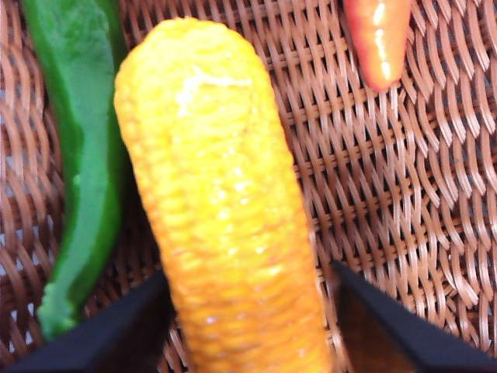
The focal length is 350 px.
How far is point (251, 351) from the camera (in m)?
0.10
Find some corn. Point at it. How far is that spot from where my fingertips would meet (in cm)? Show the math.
Where the fingertips would meet: at (257, 271), depth ≈ 12.3 cm
Corn: at (221, 210), depth ≈ 9.5 cm
Ahead = object depth - fingertip depth = 9.5 - 12.3 = -2.8 cm
Right of the fingertips ≈ -1.0 cm
Down from the fingertips ≈ -2.3 cm
Total distance = √(ahead² + right² + down²) = √((-2.8)² + (-1.0)² + (-2.3)²) = 3.8 cm
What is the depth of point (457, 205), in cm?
14.5
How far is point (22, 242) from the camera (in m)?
0.12
